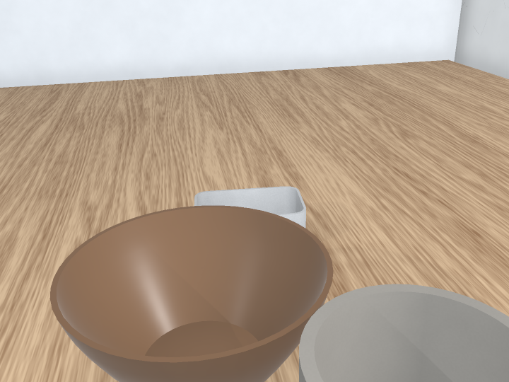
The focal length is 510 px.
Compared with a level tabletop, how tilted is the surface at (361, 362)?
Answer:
88 degrees
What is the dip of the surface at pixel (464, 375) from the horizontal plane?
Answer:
88 degrees
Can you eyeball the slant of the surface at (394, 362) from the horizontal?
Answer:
88 degrees
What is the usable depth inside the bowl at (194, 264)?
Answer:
5.3 centimeters
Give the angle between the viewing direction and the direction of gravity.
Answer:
66 degrees
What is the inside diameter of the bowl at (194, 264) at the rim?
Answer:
11.4 centimeters
